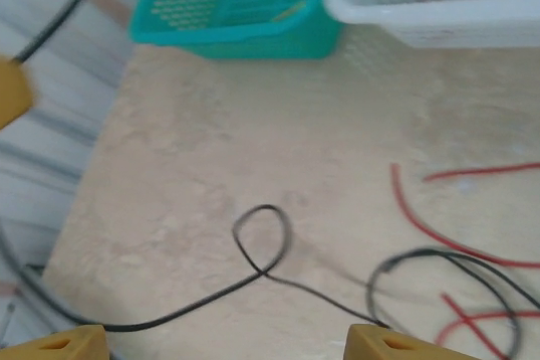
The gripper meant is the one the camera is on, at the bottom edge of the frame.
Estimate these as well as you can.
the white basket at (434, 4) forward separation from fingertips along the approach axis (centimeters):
22
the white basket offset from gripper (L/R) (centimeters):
right by 13
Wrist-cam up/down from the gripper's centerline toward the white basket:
up
